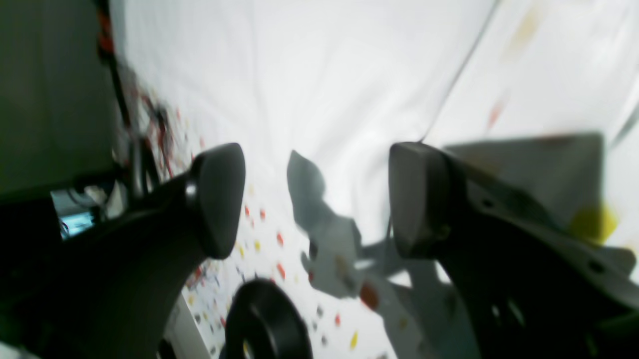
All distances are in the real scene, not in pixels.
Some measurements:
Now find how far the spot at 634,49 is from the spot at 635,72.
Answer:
approximately 5 mm
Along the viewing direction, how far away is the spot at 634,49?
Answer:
approximately 57 mm
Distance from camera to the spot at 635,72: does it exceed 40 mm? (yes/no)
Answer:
yes
